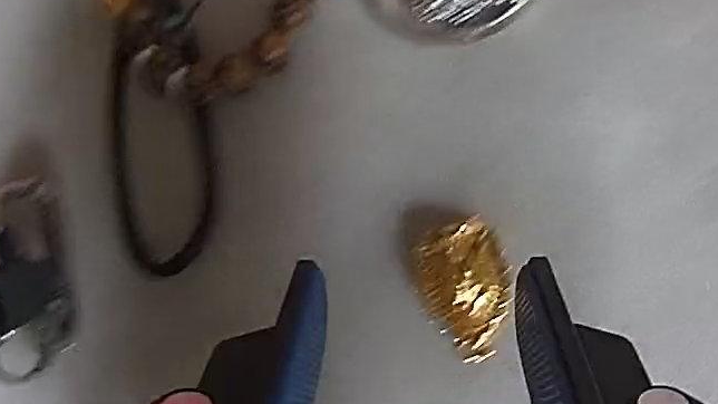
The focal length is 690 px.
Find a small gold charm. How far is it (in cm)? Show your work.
Location: (458, 260)
Opposite edges: (439, 226), (494, 347)
Apparent span = √((494 − 439)² + (347 − 226)²) = 133 px
Real span ≈ 2.8 cm
Depth = focal length × real span ÷ apparent span = 690 × 2.8 ÷ 133 = 14.5 cm
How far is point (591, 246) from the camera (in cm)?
13.6
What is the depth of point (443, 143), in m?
0.16
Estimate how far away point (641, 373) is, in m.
0.08
